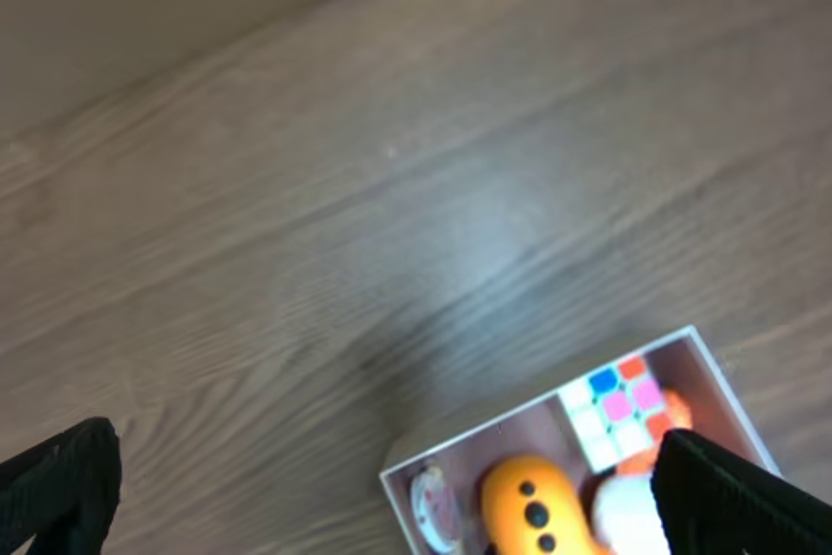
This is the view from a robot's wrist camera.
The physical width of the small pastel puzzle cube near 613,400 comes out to 2.2in.
